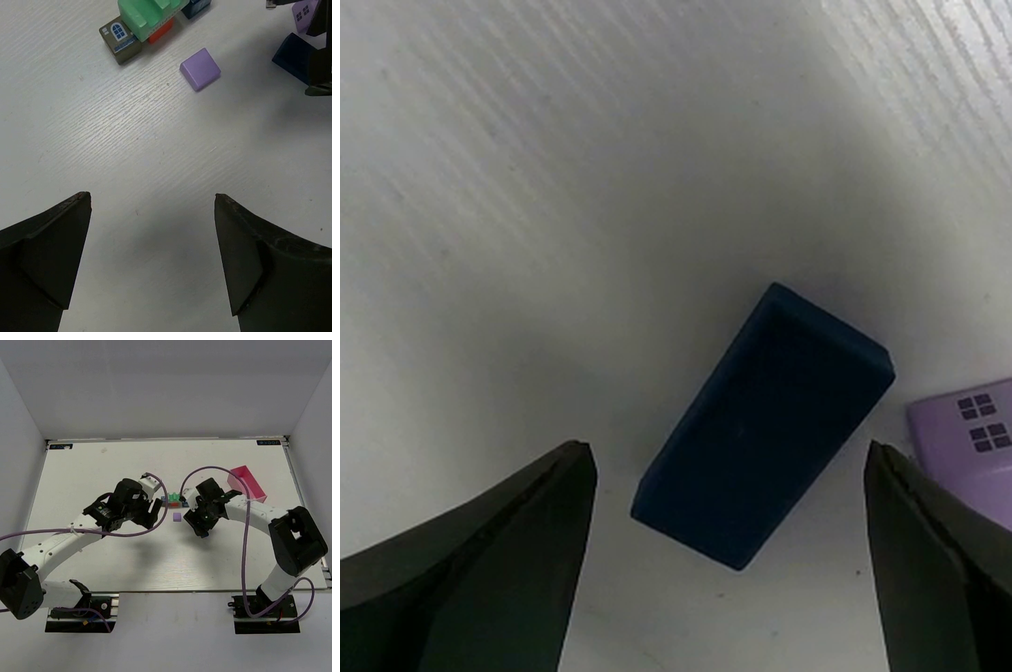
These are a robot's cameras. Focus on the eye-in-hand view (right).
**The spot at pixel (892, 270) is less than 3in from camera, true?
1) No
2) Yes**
1

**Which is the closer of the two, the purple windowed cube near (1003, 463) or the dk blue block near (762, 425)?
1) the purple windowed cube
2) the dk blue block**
1

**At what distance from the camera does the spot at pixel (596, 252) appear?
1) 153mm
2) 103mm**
1

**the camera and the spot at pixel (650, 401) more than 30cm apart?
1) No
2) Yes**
1

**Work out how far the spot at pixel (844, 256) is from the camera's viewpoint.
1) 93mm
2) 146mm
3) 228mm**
2

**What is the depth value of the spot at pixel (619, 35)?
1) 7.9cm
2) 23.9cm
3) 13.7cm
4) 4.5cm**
3

